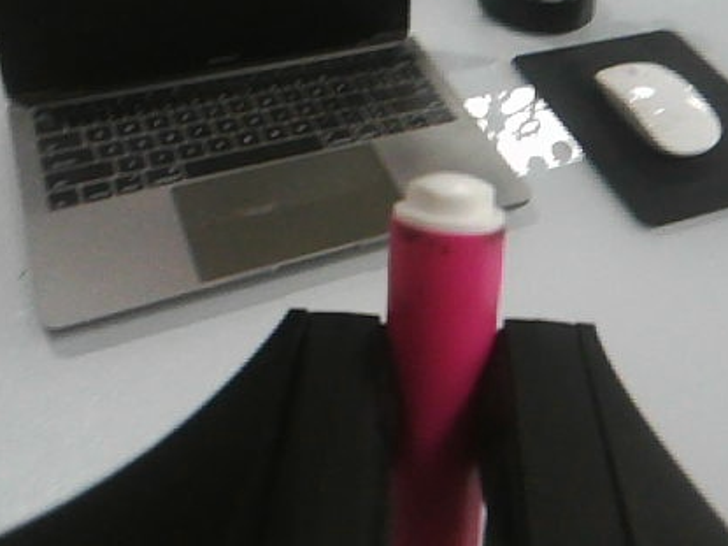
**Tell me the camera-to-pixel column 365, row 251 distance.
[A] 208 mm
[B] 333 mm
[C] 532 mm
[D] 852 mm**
C

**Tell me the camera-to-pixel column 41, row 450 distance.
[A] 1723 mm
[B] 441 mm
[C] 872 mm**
B

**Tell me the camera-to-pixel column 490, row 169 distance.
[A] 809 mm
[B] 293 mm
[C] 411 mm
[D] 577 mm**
D

